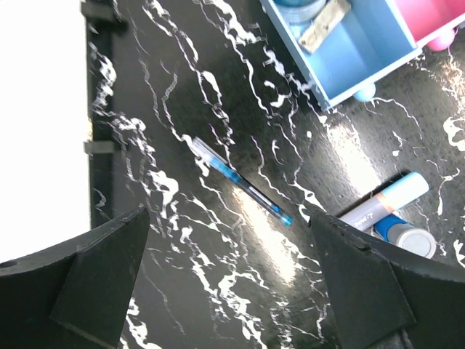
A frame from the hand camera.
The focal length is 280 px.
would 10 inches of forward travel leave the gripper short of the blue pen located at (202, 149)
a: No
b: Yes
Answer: a: No
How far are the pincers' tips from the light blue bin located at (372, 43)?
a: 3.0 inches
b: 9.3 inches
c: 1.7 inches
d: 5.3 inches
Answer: b: 9.3 inches
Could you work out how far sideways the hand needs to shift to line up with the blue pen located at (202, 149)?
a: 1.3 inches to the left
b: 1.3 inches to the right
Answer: a: 1.3 inches to the left
